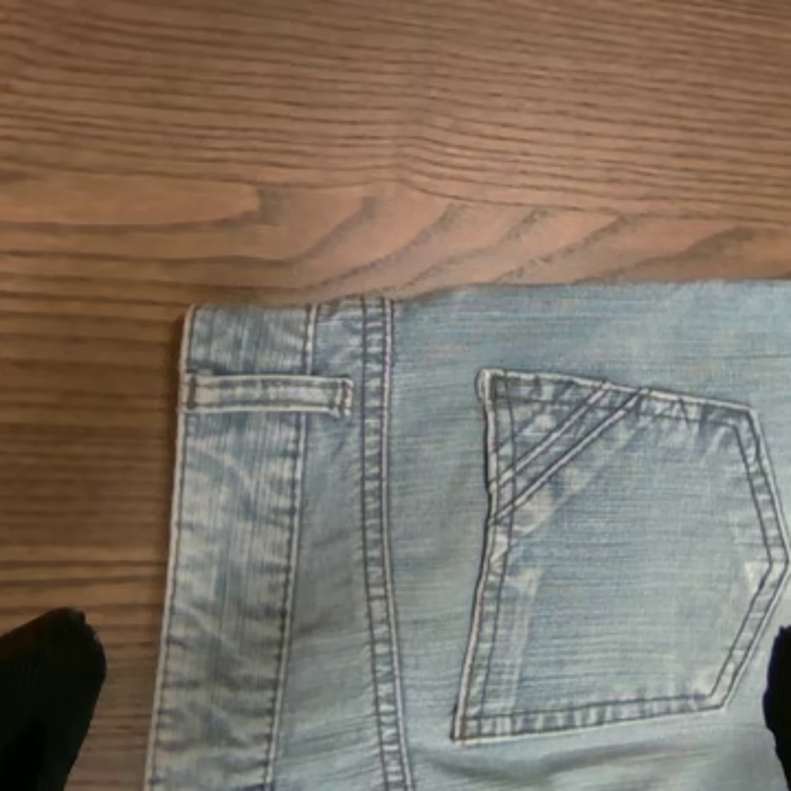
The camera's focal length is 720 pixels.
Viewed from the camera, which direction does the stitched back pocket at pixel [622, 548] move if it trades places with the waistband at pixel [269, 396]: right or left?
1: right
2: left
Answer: 2
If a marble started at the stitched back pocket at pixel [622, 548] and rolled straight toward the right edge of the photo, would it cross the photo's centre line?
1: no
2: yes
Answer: 1
